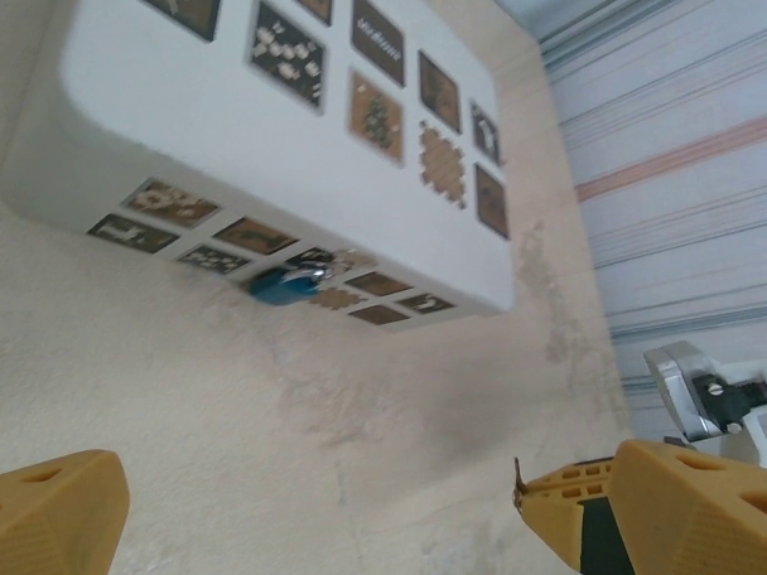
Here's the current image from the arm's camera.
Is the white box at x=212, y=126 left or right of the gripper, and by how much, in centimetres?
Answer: 4.8 to the left
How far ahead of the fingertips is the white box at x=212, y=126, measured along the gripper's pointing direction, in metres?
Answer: 0.095
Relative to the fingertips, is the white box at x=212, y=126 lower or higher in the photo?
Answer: Higher.
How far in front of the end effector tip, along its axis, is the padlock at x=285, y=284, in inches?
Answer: 5.4
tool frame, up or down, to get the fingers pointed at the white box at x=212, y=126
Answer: up
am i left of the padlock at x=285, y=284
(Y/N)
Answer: N.
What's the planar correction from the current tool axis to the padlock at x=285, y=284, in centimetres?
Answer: 3.6 to the left / 2.8 down
